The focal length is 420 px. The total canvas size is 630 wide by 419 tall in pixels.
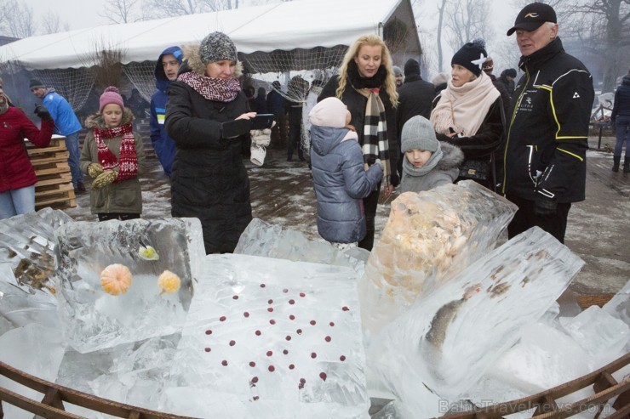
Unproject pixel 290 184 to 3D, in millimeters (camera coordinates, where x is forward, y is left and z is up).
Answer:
(6559, 378, 398)

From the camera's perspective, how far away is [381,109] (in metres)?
2.65

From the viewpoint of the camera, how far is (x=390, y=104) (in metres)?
2.74

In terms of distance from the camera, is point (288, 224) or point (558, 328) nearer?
point (558, 328)

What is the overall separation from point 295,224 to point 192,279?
11.4 feet

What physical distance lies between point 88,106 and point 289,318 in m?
12.0

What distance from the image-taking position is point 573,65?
6.17ft

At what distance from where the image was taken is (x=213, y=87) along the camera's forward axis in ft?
6.72

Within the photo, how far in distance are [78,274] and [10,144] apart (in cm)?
304

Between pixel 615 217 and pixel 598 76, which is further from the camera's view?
pixel 598 76

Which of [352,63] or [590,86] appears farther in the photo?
[352,63]

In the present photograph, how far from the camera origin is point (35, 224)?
3.86 ft

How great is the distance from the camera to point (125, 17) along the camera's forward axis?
32625 mm

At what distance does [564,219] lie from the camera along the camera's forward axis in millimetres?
1966

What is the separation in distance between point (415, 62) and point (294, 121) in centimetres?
381

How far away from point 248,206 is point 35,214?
121 cm

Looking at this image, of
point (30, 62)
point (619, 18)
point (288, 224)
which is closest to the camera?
point (288, 224)

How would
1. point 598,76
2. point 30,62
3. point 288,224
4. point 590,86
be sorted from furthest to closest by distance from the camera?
point 598,76 → point 30,62 → point 288,224 → point 590,86

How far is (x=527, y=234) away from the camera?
0.99 m

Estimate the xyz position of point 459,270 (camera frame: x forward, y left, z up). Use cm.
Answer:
(96, -33, -14)

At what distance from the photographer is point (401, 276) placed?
916 millimetres

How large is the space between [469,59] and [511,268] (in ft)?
6.18

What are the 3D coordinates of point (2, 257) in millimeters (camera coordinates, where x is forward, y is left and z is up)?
(1027, 762, -119)
